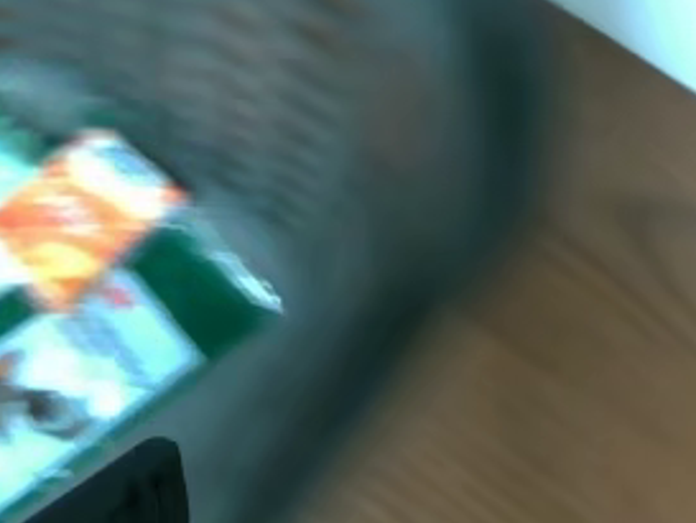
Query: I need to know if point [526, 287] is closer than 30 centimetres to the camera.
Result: No.
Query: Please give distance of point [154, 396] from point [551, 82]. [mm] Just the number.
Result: 297
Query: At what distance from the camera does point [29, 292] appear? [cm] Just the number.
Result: 40.1
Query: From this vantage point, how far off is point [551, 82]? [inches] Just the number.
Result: 19.9
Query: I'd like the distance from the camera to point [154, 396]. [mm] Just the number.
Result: 397
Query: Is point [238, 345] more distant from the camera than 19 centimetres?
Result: Yes.
